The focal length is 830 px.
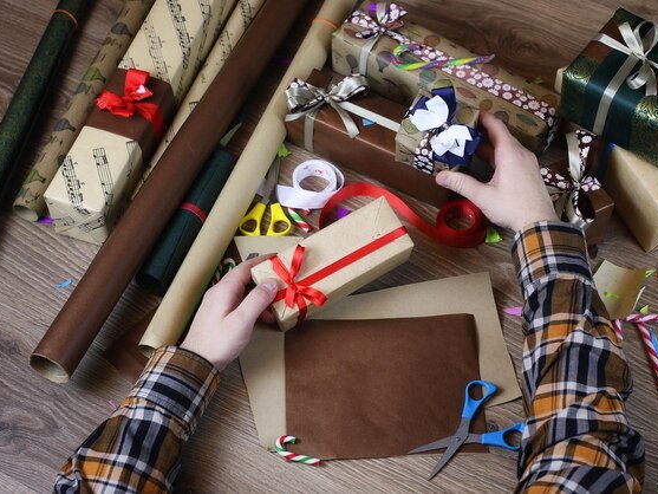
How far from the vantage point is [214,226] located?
1.30 m

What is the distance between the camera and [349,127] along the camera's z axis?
1.32 metres

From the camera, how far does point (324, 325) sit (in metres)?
1.26

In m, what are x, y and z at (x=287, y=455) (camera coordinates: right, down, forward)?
(-0.06, 0.29, 1.17)

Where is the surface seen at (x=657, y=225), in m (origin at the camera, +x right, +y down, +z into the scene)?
(0.50, -0.03, 1.25)

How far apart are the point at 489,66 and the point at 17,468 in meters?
0.97

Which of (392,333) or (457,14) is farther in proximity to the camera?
(457,14)

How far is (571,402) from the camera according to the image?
1.03 m

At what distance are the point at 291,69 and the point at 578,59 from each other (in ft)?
1.58

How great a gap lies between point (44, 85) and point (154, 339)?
0.55 meters

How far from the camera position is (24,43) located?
155cm

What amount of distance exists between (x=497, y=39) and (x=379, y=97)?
287 mm

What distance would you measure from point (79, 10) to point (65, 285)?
0.54 m

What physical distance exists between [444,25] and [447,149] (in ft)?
1.28

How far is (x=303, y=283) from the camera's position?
1.21 metres

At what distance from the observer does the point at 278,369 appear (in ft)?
4.05

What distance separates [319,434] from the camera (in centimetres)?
119

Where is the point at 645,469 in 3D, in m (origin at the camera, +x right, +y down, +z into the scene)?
(0.44, 0.31, 1.15)

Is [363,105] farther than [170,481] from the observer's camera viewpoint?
Yes

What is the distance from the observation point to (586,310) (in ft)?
3.56

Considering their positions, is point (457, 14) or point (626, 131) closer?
point (626, 131)
